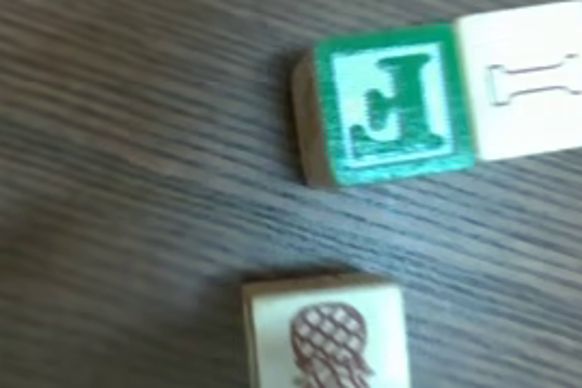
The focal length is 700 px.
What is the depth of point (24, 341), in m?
0.161
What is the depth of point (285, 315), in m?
0.137
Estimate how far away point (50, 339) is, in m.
0.162
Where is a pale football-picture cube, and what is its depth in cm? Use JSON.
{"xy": [322, 322], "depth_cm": 13.8}
